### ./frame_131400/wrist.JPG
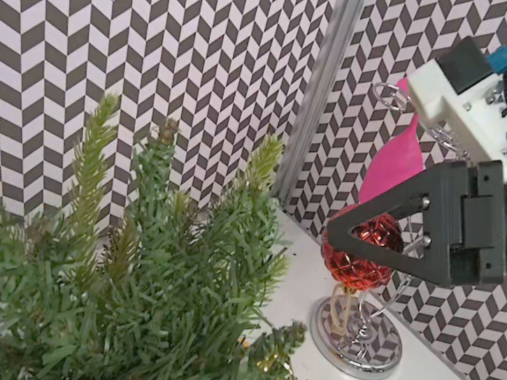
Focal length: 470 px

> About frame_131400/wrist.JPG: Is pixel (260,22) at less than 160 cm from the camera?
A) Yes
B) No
A
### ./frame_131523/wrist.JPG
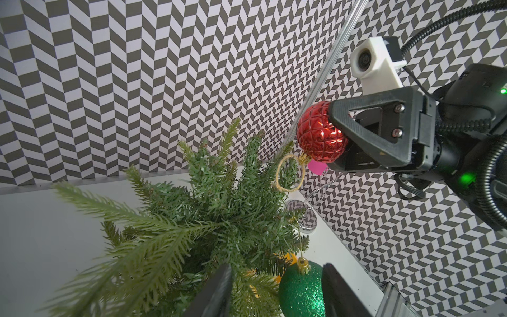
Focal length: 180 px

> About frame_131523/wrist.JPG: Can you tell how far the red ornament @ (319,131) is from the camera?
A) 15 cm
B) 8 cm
A
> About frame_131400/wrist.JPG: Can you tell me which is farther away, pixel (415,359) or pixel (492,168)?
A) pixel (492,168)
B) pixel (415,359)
B
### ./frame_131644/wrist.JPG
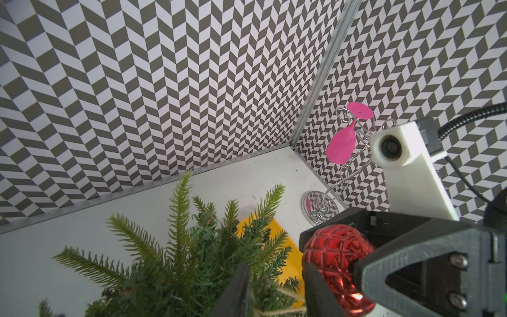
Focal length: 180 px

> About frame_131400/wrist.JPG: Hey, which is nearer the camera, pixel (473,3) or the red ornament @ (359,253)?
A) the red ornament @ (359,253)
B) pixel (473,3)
A
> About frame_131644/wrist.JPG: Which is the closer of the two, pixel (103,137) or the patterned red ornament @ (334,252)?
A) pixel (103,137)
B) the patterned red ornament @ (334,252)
B
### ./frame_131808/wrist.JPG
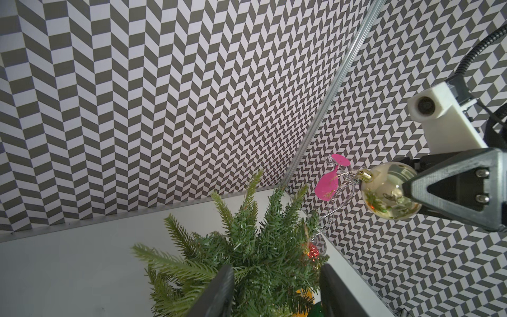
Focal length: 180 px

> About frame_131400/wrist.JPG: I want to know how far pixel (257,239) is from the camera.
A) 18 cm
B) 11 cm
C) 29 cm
A
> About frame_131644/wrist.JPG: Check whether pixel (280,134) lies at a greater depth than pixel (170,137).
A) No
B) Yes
B
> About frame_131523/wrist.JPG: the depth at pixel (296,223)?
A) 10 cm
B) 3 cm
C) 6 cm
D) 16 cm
D
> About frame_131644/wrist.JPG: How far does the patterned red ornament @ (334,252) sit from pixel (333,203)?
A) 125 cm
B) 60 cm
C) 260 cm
B
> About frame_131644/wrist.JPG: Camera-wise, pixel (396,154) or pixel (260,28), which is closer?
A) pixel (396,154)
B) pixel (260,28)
A
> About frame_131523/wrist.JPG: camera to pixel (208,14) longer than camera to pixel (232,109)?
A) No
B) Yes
A
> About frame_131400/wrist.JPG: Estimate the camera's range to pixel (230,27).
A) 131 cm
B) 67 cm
B
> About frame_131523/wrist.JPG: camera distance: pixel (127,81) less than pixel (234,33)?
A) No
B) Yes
B
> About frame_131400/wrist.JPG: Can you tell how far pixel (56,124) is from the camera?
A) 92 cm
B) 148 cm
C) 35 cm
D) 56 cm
D
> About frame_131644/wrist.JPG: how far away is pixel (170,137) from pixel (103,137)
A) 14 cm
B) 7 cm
A
